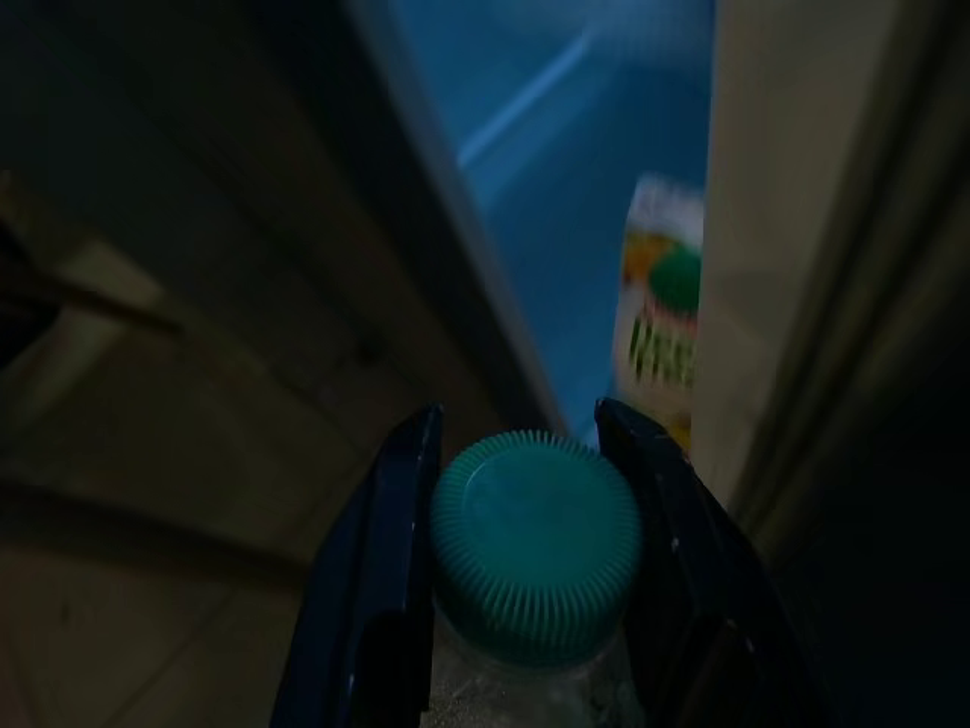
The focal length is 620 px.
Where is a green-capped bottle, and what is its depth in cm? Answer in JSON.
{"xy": [532, 546], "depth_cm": 7.9}
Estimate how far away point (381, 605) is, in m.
0.07
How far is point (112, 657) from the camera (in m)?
0.81
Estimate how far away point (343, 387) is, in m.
0.87
